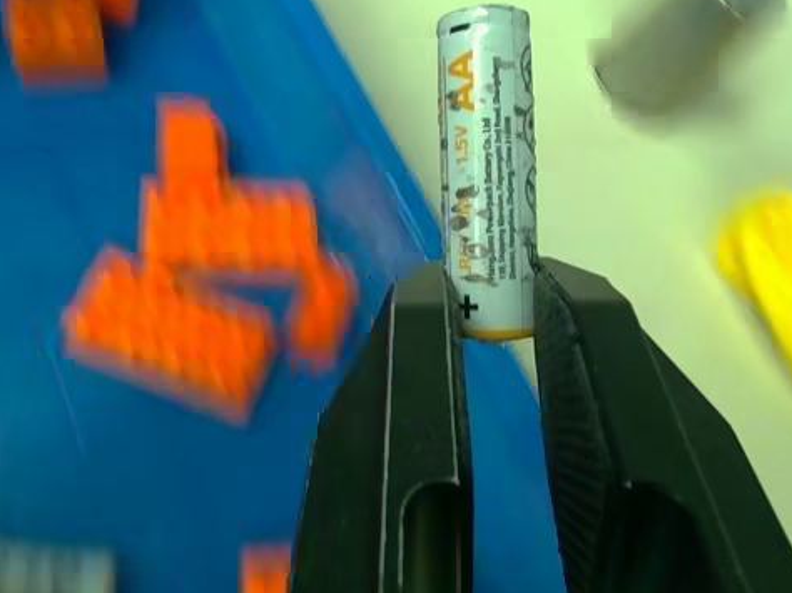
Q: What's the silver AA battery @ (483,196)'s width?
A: 14 millimeters
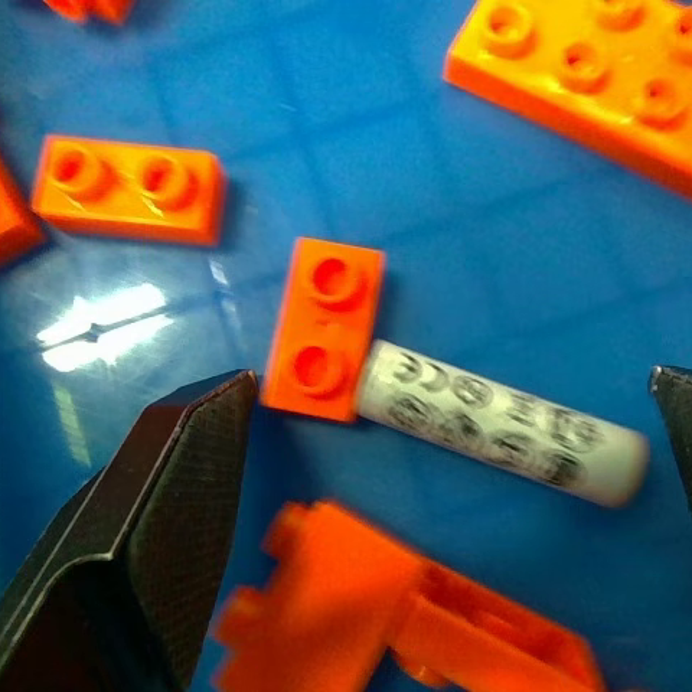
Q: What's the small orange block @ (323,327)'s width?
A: 17 millimeters
